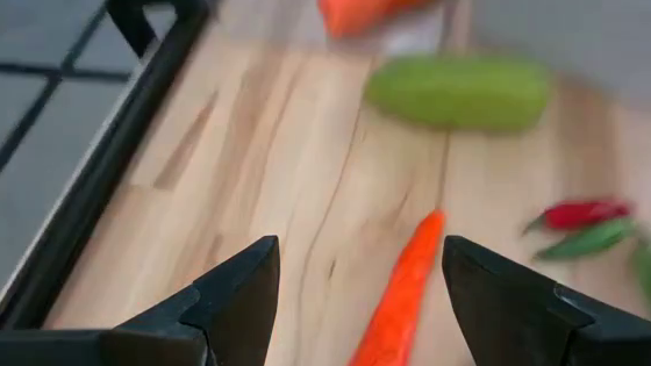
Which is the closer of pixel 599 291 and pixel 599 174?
pixel 599 291

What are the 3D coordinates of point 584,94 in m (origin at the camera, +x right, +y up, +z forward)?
(0.194, 0.066, 0.281)

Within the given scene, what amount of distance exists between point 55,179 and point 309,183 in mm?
1473

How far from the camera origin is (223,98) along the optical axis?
0.328 m

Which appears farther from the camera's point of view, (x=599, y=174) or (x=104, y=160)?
(x=104, y=160)

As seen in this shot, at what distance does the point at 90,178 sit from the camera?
0.284 metres

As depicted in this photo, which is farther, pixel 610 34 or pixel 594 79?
pixel 594 79

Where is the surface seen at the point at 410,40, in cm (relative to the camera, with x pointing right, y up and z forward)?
(7.5, 12.5, 33.1)

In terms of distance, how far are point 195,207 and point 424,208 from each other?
16.4cm

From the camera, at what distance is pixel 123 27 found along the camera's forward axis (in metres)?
0.386

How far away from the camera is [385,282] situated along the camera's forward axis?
232 mm

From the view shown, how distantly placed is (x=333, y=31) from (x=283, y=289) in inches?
8.60

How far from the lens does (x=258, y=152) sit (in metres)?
0.294

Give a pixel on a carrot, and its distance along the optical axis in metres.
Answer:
(399, 308), 0.201 metres

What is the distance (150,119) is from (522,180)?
296mm

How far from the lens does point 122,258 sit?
10.40 inches

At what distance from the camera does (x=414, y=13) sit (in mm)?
347

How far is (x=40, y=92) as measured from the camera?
1627mm
